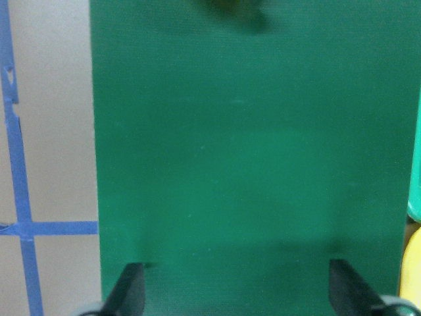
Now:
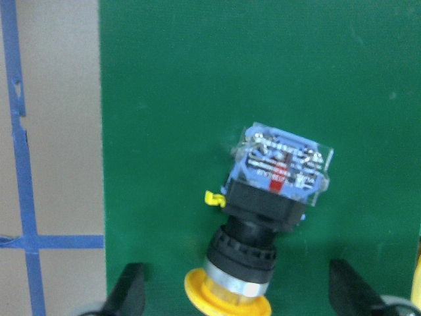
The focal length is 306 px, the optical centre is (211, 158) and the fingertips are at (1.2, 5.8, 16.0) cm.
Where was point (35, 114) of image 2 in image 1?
[28, 102]
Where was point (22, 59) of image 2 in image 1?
[14, 46]
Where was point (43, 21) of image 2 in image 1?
[34, 7]
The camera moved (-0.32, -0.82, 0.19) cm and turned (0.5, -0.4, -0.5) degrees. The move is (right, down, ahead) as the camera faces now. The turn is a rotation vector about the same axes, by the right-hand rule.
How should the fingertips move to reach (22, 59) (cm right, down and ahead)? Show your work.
Match in image 1: (14, 46)
Lens distortion: small
Without the rotation = (14, 46) rotated by (-0.5, 0.4, 0.5) degrees = (19, 48)
Shift in y = 48 - 59 = -11 px
Pixels from centre = 48 - 158 = -110 px
Depth = (focal length * move down - pixels from centre * move ahead) / shift = (306 * (-0.82) - (-110) * 0.19) / (-11) = (-250.92 - (-20.9)) / (-11) = -230.02 / (-11) = 20.9 cm
Right of the camera = (x - centre x) * depth / focal length = (22 - 211) * 20.9 / 306 = -12.9 cm
Down from the camera = (y - centre y) * depth / focal length = (59 - 158) * 20.9 / 306 = -6.8 cm
From the fingertips = (right, down, depth) - fingertips = (-12.9, -6.8, 20.9) - (1.2, 5.8, 16.0) = (-14.1, -12.6, 4.9) cm
Is that point where the fingertips would close? no
